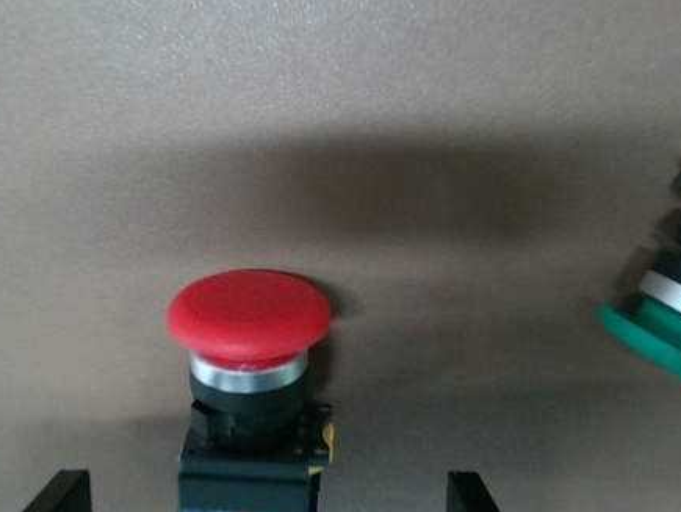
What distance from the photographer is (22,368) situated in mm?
165

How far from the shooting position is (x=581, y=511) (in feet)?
0.578

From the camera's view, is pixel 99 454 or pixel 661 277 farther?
pixel 99 454

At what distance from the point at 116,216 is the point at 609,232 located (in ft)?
0.407

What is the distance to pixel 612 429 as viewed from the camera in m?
0.169

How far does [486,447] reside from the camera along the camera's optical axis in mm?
170

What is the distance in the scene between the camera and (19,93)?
14.4 cm

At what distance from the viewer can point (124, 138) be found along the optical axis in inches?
5.80

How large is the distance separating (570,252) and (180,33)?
4.29 inches

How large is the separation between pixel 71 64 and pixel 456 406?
0.433ft

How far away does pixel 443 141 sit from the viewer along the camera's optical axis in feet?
0.484

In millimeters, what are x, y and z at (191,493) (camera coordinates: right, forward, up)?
(-35, 141, -56)

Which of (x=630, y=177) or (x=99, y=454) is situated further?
(x=99, y=454)

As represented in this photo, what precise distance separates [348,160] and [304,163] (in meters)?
0.011

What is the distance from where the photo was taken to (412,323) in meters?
0.160

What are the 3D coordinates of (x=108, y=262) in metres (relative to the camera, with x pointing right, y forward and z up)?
(-0.061, 0.156, -0.002)

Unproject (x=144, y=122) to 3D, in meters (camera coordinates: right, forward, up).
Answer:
(-0.048, 0.146, 0.033)

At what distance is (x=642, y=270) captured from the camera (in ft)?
0.509

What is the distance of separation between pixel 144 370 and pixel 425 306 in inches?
3.08

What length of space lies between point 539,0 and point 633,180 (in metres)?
0.048

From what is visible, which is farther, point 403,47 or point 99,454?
point 99,454
